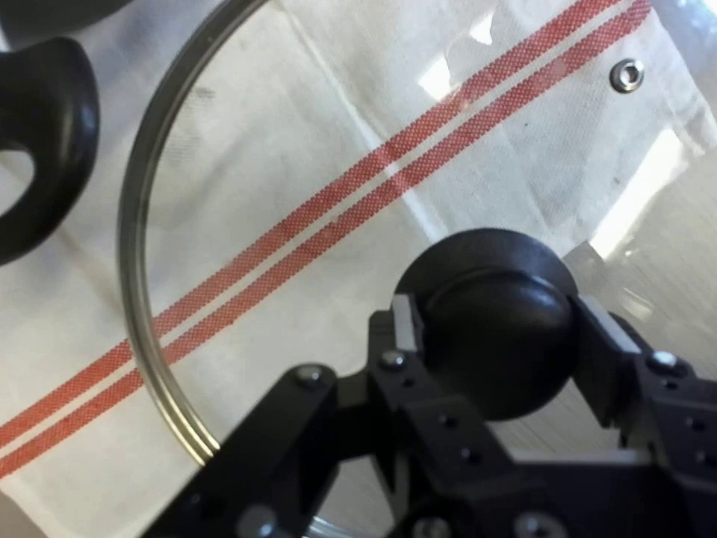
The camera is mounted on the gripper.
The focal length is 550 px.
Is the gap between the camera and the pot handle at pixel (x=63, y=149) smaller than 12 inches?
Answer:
Yes.
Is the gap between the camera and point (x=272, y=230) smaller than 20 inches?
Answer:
Yes.
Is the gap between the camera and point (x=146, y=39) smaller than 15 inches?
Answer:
Yes.
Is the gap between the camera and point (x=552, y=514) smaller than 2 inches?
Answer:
No.
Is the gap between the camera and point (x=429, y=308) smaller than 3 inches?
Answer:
No.
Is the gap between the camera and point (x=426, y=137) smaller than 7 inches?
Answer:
No.
